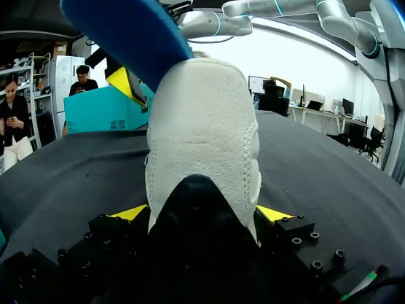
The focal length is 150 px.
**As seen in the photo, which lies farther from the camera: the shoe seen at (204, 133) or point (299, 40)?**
point (299, 40)

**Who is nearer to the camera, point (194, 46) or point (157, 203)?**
point (157, 203)

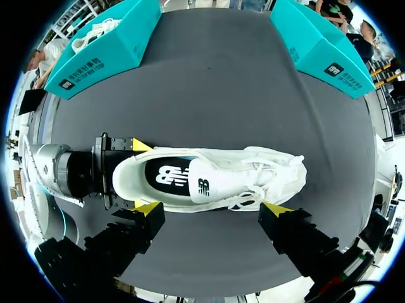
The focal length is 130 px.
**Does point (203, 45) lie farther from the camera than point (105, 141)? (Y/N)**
Y

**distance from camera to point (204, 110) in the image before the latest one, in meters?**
0.07 meters

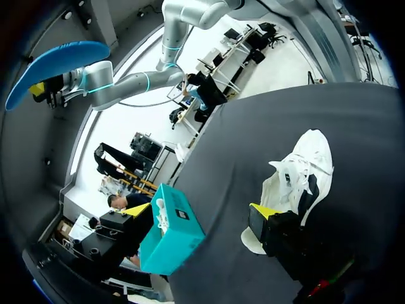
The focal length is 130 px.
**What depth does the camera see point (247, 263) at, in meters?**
0.23 meters

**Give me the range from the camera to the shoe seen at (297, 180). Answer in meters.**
0.17 meters

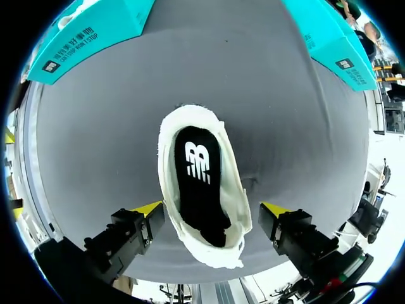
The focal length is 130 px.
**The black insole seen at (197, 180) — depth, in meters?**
0.17 meters

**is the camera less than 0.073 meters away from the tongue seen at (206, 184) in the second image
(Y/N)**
N

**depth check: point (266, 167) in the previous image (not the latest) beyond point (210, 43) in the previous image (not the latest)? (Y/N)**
N

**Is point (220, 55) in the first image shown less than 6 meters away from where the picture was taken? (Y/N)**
Y

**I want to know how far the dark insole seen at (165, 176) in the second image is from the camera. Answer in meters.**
0.19 meters

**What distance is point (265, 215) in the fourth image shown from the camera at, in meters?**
0.09 meters

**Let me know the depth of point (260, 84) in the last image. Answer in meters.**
0.20 meters

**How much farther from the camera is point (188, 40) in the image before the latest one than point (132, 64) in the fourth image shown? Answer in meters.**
2.53 meters

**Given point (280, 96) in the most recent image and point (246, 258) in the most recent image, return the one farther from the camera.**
point (246, 258) in the most recent image

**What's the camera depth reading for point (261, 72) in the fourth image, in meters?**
0.20 meters

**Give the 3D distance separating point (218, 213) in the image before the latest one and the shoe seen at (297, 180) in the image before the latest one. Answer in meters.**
0.32 meters

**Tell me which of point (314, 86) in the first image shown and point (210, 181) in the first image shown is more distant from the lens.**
point (314, 86) in the first image shown

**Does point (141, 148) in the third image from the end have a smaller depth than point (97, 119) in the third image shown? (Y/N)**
Y

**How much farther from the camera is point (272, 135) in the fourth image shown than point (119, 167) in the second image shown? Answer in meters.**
0.10 meters

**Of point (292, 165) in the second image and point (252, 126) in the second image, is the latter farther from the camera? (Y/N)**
Y

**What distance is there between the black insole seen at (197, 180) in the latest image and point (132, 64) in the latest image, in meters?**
0.23 meters

